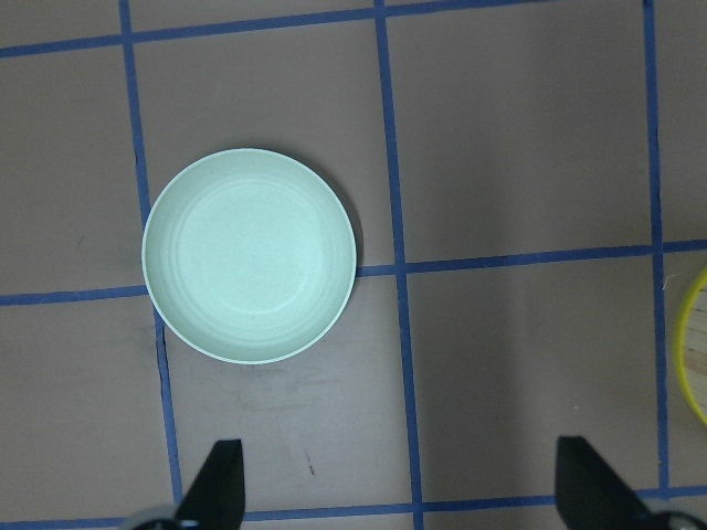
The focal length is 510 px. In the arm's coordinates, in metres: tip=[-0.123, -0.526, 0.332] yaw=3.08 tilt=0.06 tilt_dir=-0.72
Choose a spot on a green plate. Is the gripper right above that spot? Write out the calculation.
Green plate: at (249, 254)
Where the gripper would land: (387, 302)
Error right in the image ≈ -0.133 m
Error up in the image ≈ 0.048 m
Image right, in the arm's axes = (cos(yaw), sin(yaw)) = (cos(3.08), sin(3.08)) = (-0.998, 0.062)
Image up, in the arm's axes = (-sin(yaw), cos(yaw)) = (-0.062, -0.998)
Move = error right * image right + error up * image up = -0.133 * (-0.998, 0.062) + 0.048 * (-0.062, -0.998) = (0.130, -0.056) m
Goal = tip + move = (-0.123, -0.526) + (0.130, -0.056) = (0.007, -0.582) m
Distance to move = sqrt(0.130^2 + (-0.056)^2) = 0.142 m
Lined up (within 0.02 m)? 0.142 >= 0.02, so no
